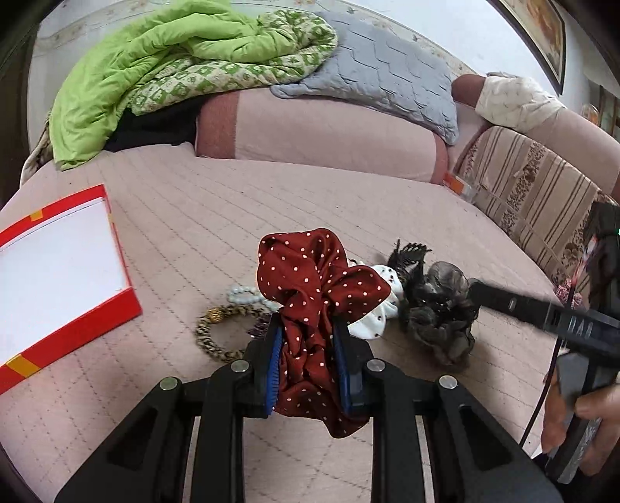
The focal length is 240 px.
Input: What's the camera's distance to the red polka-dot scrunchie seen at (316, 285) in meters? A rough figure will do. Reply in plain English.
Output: Its depth is about 0.11 m.
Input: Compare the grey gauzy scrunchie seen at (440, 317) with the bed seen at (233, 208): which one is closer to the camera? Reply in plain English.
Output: That's the grey gauzy scrunchie.
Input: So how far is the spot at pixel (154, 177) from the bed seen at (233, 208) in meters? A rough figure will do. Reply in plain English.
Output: Around 0.20 m, point to point.
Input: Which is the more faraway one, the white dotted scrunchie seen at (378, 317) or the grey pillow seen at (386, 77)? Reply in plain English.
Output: The grey pillow, it's more distant.
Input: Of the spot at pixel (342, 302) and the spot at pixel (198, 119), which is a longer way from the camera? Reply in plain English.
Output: the spot at pixel (198, 119)
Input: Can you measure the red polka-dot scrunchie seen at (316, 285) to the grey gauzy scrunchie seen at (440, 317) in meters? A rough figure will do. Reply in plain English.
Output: That's roughly 0.15 m.
